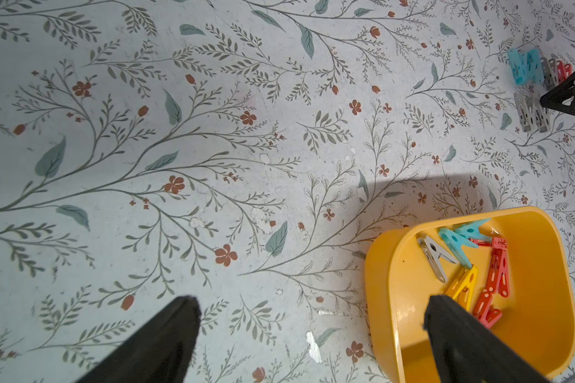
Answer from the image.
Prompt: The teal clothespin at 452,239 vs. the shallow yellow plastic storage box at 536,327: which is farther from the gripper fingertips?
Response: The shallow yellow plastic storage box.

Prompt: in the picture, is the teal clothespin at 452,239 down or up relative to the red clothespin at 487,315?
Response: Up.

Prompt: Would the red clothespin at 487,315 need to be nudged right or left to be horizontally centred in the image?
Response: Left.

Prompt: Will the fingertips stop short of the red clothespin at 487,315 if the gripper is pushed forward 30cm?
Response: No.

